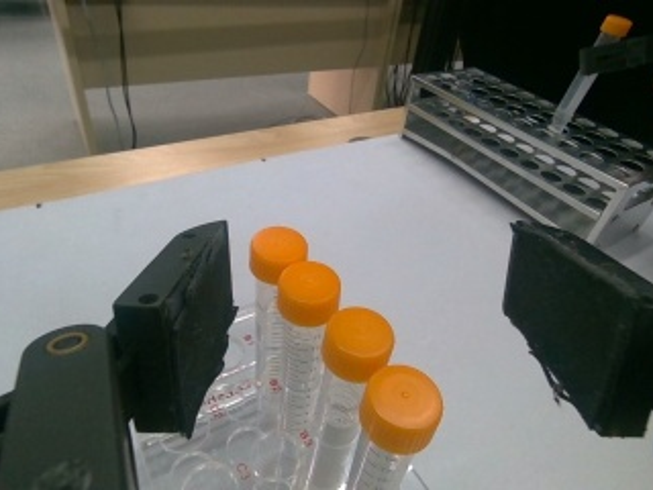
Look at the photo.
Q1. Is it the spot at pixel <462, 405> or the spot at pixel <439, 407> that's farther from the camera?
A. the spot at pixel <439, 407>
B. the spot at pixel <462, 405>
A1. B

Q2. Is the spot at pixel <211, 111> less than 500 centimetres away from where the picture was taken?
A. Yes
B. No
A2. A

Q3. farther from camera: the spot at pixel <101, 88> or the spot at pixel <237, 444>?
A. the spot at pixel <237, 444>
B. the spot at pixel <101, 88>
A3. B

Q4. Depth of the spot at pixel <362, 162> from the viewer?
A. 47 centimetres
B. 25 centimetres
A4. A

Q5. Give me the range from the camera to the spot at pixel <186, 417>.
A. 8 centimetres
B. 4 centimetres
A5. A

